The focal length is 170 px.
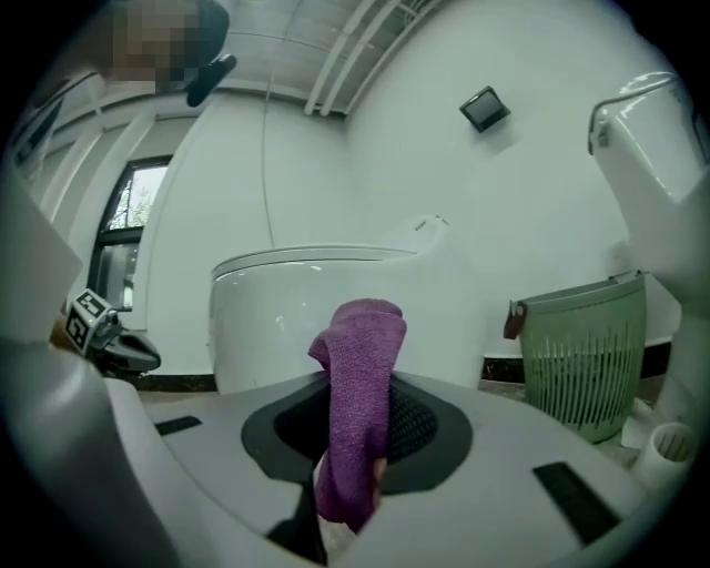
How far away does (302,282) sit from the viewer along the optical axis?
195 mm

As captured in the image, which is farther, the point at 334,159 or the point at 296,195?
the point at 334,159

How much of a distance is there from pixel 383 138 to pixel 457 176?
807 millimetres

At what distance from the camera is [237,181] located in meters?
0.957

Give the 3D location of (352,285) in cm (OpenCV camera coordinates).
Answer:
(-0.5, 0.0, 21.0)

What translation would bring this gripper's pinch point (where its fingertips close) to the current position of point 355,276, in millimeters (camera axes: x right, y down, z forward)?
(6, -64, 107)

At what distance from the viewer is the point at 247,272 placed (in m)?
0.190

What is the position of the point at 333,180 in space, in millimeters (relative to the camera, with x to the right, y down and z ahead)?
(-207, -948, 1360)

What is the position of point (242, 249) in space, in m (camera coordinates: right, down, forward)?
(-0.707, -0.225, 0.912)

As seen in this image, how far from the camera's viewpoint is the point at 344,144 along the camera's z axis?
155.7cm

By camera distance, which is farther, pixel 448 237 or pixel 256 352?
pixel 448 237

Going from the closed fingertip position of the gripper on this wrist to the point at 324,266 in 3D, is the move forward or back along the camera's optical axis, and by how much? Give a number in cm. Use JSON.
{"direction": "forward", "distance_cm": 9.7}

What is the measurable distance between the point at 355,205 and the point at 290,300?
141.7cm

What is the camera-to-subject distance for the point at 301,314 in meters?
0.189

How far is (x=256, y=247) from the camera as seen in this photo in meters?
0.957

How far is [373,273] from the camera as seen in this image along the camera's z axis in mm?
224

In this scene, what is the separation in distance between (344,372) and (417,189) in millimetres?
1020

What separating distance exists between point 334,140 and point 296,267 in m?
2.066

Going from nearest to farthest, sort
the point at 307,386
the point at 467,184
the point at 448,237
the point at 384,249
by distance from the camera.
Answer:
the point at 307,386, the point at 384,249, the point at 448,237, the point at 467,184

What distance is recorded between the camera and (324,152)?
1.393 meters

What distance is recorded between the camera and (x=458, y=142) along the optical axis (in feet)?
1.913

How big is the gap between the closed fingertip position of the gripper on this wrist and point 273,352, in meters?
0.121

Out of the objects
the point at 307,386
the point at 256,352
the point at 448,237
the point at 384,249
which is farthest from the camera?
the point at 448,237

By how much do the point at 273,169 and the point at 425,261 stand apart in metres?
1.451

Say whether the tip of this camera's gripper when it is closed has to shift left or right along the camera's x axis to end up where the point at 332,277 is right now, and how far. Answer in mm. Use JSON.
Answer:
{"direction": "left", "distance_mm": 23}

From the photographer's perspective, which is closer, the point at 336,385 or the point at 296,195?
the point at 336,385

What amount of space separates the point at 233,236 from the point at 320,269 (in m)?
1.047
